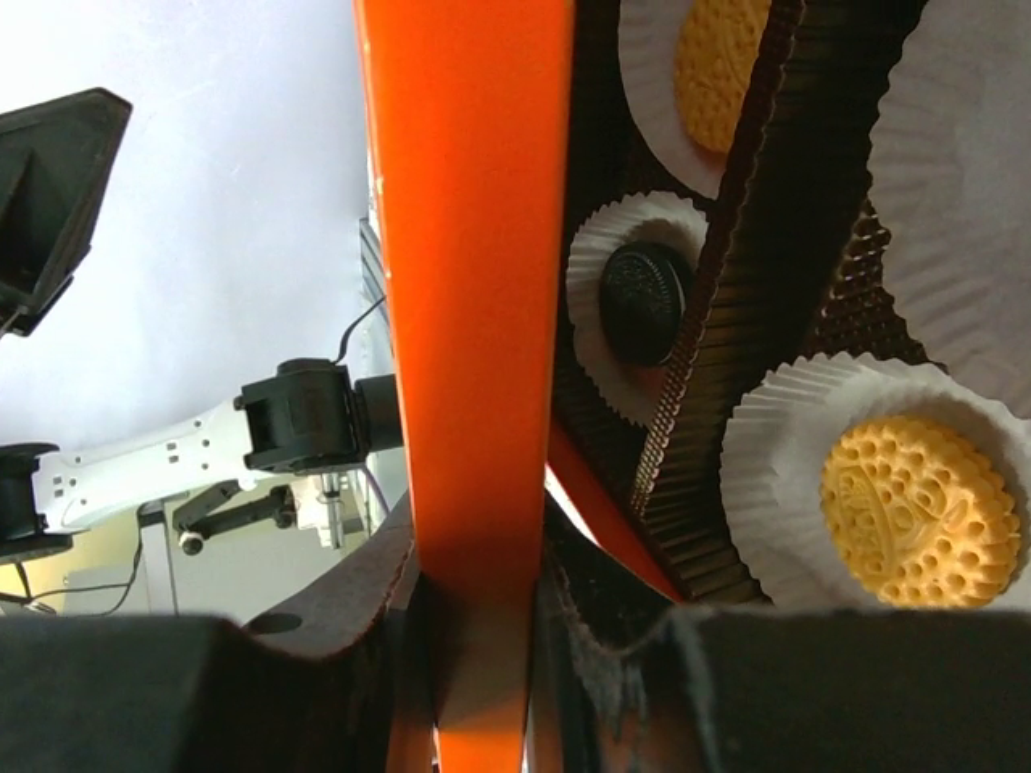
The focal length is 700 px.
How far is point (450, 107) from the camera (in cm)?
6.2
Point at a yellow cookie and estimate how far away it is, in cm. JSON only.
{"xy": [919, 508], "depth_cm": 16.9}
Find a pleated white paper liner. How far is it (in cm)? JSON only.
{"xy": [823, 393], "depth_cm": 19.1}
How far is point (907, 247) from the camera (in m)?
0.15
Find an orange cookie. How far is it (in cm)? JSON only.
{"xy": [733, 33], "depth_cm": 21.3}
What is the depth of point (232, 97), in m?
0.68
